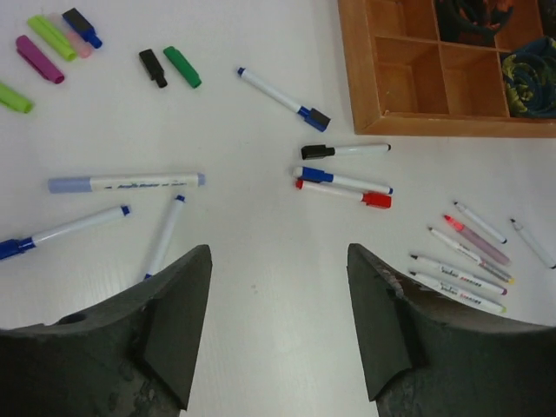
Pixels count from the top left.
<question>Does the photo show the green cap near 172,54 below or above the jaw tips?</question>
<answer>above</answer>
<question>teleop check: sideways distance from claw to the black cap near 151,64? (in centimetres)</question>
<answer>left by 11.3 cm</answer>
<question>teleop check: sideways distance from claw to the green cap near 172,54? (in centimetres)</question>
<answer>left by 9.7 cm</answer>
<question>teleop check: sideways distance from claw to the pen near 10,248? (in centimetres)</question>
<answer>left by 19.7 cm</answer>
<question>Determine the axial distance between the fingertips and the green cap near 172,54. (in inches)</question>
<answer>8.9 in</answer>
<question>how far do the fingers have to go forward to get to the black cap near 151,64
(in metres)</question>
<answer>0.210 m</answer>
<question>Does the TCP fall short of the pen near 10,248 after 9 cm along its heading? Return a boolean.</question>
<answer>false</answer>
